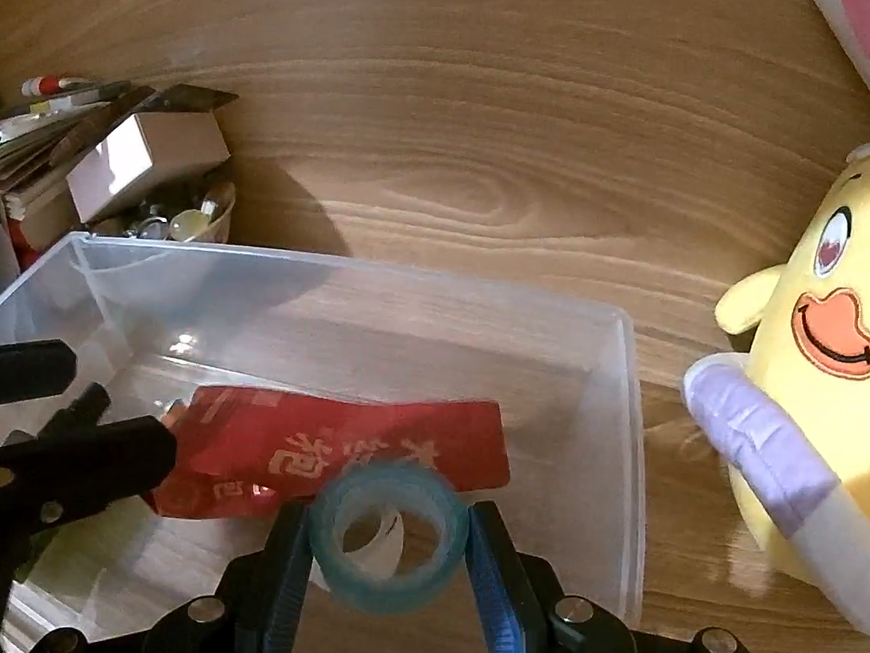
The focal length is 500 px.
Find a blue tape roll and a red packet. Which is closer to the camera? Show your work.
Blue tape roll: pixel (364, 490), depth: about 12.0 cm
Red packet: pixel (253, 450), depth: about 17.3 cm
Compare the depths: 12.0 < 17.3
Closer: blue tape roll
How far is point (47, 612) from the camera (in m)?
0.155
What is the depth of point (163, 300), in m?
0.217
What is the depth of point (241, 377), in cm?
24.0
